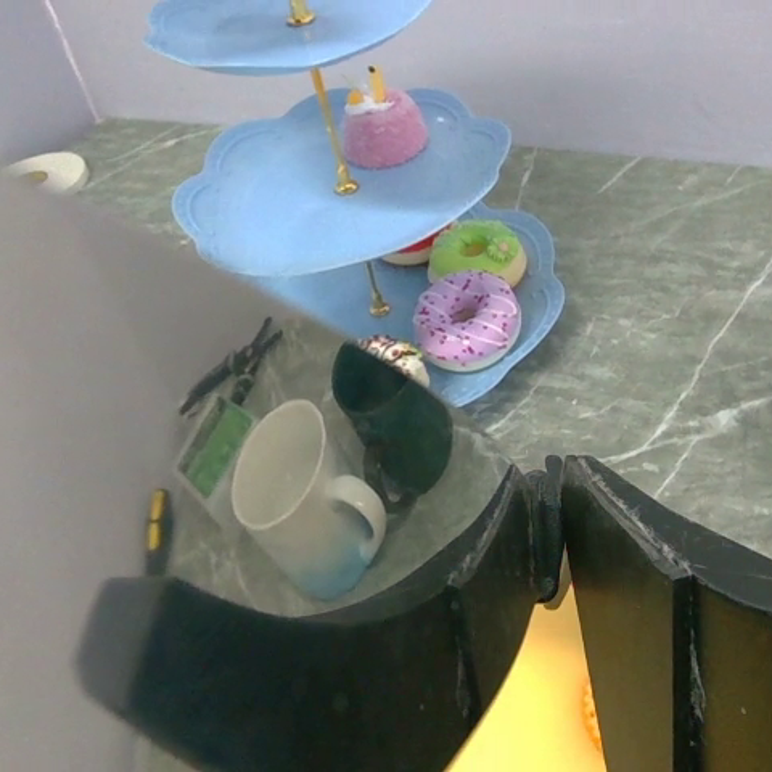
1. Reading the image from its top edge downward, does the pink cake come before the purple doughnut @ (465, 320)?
yes
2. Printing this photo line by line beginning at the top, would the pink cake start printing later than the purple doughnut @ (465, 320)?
no
